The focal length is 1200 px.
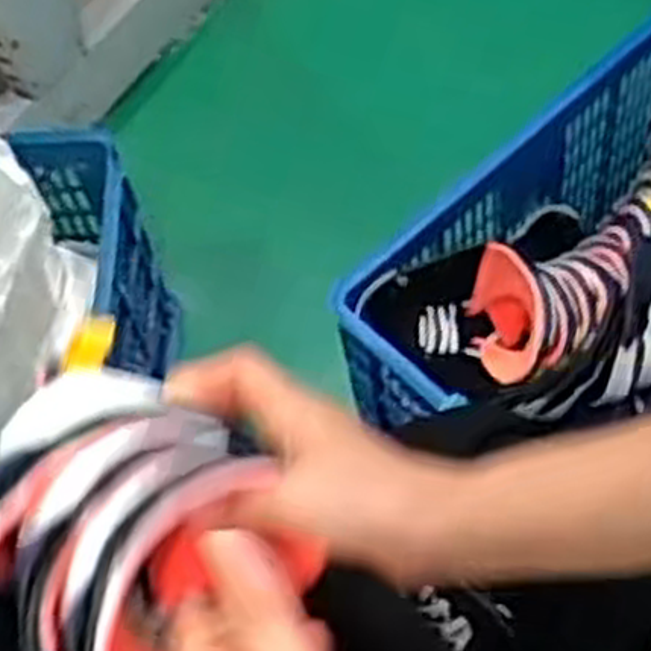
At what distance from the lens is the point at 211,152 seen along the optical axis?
208.6cm

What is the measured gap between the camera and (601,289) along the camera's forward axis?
1256 mm

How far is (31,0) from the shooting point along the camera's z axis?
159.6 cm

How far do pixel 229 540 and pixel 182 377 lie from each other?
0.530ft

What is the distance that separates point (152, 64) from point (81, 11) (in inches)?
6.96

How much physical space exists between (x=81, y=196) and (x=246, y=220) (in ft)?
2.666

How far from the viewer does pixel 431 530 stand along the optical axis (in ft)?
1.579

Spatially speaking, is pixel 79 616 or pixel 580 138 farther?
pixel 580 138

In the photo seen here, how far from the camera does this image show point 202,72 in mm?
1954

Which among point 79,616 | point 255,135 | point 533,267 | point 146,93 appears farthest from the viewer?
point 255,135

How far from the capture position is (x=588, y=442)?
47.9 centimetres

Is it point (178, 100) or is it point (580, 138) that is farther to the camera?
point (178, 100)

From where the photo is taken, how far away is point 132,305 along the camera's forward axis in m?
1.372

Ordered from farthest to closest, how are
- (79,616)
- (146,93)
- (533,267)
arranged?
(146,93)
(533,267)
(79,616)

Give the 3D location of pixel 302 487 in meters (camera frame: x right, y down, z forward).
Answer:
(-0.009, 0.066, 0.481)

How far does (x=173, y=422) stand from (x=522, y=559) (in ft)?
0.526

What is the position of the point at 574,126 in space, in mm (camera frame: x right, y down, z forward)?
(273, -217, 1319)

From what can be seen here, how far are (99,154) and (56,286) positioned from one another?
170 millimetres

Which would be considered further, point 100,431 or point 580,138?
point 580,138

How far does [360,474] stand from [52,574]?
127mm

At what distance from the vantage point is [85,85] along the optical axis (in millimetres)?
1691

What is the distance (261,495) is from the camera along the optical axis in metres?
0.496

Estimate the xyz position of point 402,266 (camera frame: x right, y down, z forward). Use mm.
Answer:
(78, -59, 1208)
